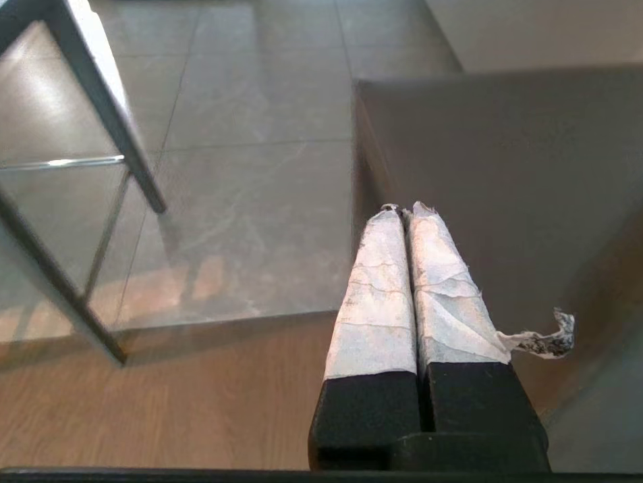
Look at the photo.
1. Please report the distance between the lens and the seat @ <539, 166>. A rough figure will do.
around 0.39 m
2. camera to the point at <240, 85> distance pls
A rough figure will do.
around 1.58 m
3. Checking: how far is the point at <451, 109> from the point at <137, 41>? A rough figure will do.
around 1.74 m
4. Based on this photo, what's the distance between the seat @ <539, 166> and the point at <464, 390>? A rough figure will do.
around 0.37 m
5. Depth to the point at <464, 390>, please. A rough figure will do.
around 0.08 m
